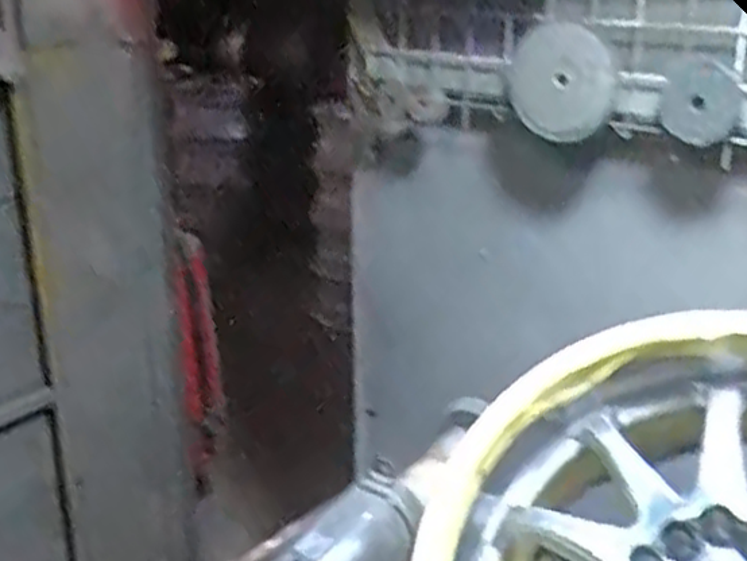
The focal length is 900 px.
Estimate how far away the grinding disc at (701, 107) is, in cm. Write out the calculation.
Edges: (701, 55), (701, 147)
True size ≈ 9.8 cm
Size in pixels = 147 − 55 = 92 px
Depth = focal length × true size ÷ size in pixels = 900 × 9.8 ÷ 92 = 95.9 cm
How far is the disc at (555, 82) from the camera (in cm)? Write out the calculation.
Edges: (562, 21), (562, 143)
True size ≈ 14.2 cm
Size in pixels = 143 − 21 = 122 px
Depth = focal length × true size ÷ size in pixels = 900 × 14.2 ÷ 122 = 104.8 cm
